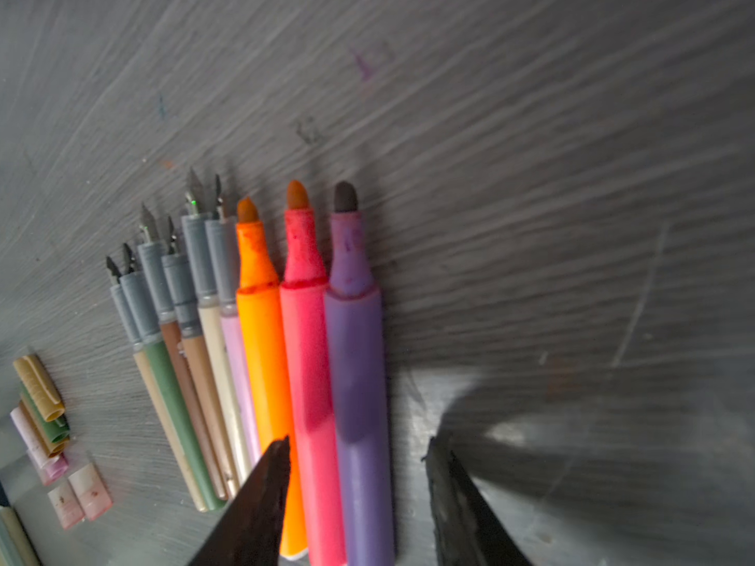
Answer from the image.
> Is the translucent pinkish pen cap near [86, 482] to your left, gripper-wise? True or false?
True
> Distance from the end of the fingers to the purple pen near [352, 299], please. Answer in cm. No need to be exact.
Approximately 4 cm
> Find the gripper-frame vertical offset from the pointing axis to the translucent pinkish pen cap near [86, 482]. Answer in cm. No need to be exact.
17 cm down
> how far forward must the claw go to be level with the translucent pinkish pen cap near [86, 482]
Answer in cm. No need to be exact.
Approximately 10 cm
